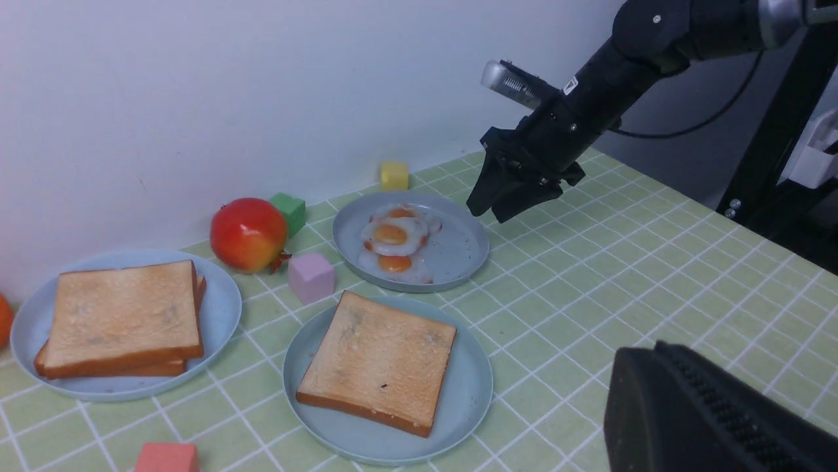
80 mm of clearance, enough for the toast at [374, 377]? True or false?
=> false
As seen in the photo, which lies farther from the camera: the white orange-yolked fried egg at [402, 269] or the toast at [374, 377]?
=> The white orange-yolked fried egg is more distant.
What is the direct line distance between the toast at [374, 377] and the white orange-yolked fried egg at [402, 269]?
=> approx 20 cm
